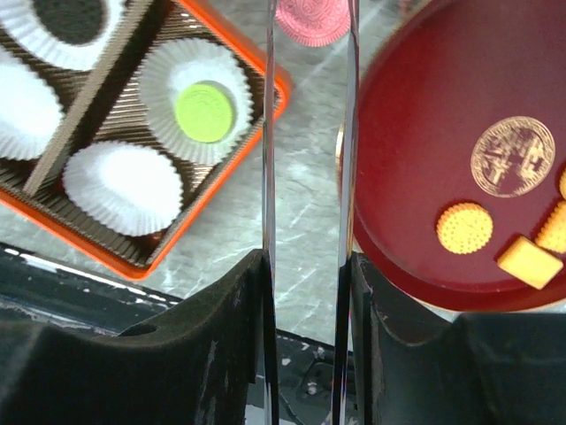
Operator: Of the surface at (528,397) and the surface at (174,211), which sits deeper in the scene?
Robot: The surface at (174,211) is more distant.
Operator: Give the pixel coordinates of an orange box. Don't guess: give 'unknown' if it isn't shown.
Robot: (245,42)
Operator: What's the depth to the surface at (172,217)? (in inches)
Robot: 13.2 inches.
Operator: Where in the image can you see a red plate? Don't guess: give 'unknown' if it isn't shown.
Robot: (439,80)
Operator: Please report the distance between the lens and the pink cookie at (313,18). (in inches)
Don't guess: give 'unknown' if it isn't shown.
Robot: Depth: 8.1 inches.
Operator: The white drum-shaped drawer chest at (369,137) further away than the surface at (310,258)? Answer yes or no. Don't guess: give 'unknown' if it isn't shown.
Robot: unknown
